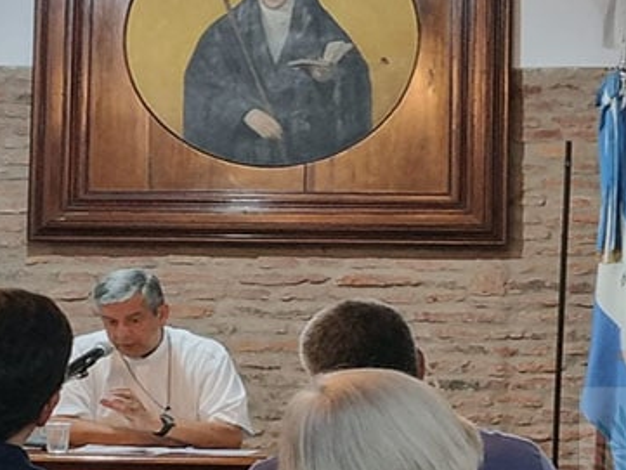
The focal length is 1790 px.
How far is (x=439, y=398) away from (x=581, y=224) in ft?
18.0

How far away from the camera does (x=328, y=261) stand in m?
8.07

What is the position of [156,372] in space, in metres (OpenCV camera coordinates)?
(-0.61, 0.54, 7.01)

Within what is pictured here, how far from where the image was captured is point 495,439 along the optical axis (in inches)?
145

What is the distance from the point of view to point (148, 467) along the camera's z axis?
18.8 ft

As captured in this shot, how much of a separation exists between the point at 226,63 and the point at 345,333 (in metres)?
4.32

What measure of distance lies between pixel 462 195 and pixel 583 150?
0.58 meters

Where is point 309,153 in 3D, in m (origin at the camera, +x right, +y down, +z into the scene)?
(-0.02, -0.37, 8.06)

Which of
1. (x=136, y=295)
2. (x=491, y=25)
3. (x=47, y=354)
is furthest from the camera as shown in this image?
(x=491, y=25)

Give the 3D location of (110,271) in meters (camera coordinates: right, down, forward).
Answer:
(-0.92, 0.17, 8.09)

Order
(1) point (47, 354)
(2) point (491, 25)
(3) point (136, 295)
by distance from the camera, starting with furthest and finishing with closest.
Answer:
(2) point (491, 25)
(3) point (136, 295)
(1) point (47, 354)

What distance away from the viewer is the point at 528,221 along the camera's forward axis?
26.4 feet

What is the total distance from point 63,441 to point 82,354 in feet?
2.37

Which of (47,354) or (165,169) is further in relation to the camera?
(165,169)

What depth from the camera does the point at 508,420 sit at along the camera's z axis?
26.5 feet

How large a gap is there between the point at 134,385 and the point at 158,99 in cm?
163

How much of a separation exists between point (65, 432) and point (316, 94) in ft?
8.52

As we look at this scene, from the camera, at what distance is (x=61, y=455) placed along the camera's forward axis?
230 inches

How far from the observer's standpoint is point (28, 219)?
317 inches

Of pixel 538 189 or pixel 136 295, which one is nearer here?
pixel 136 295

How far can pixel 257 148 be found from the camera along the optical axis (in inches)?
318

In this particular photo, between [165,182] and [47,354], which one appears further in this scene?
[165,182]

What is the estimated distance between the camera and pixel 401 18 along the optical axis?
8.10 metres
